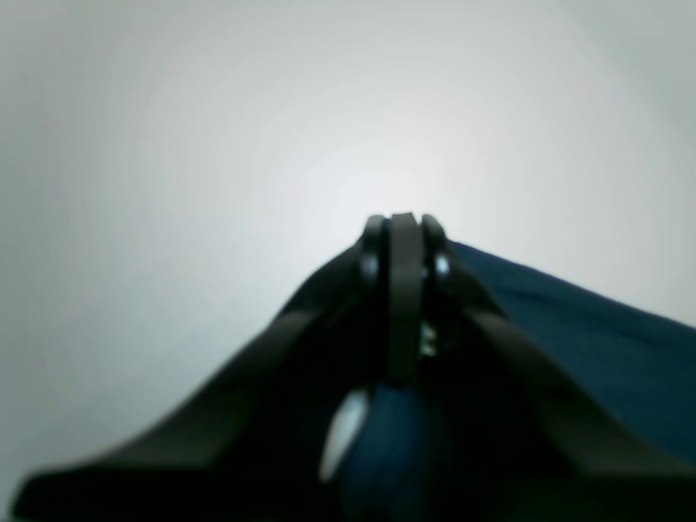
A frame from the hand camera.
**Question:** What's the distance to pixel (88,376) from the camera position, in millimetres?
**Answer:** The scene depth at pixel (88,376) is 119 mm.

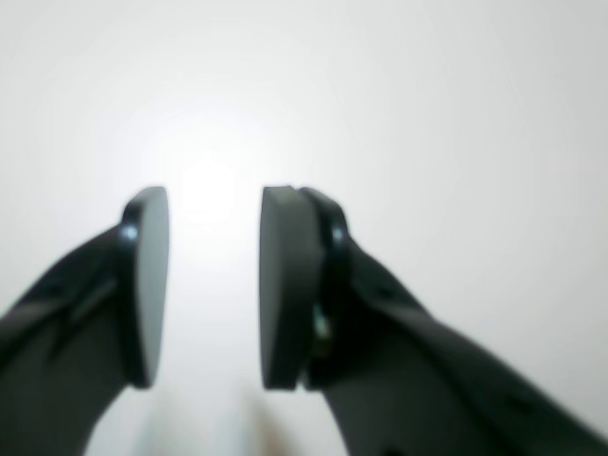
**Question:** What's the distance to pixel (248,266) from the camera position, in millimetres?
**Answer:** The scene depth at pixel (248,266) is 190 mm.

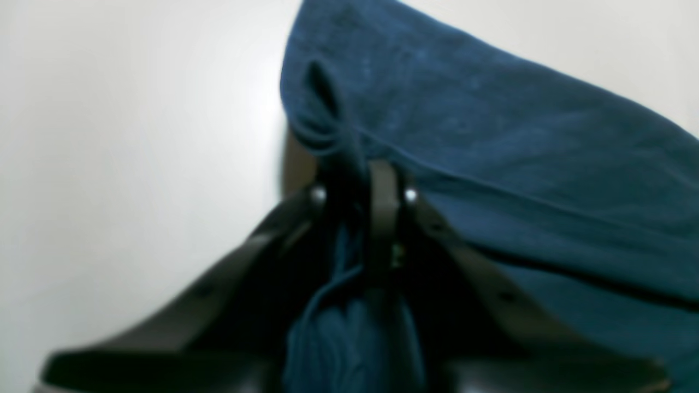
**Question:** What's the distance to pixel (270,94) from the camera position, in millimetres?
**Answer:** The scene depth at pixel (270,94) is 139 mm.

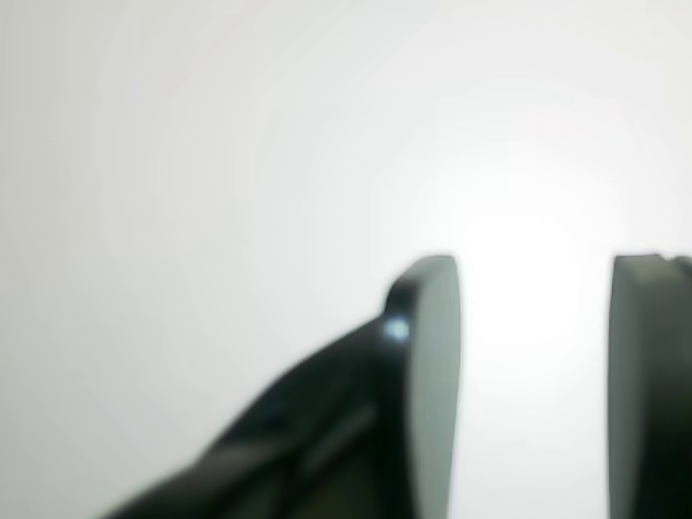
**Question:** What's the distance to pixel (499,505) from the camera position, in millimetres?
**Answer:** The scene depth at pixel (499,505) is 174 mm.

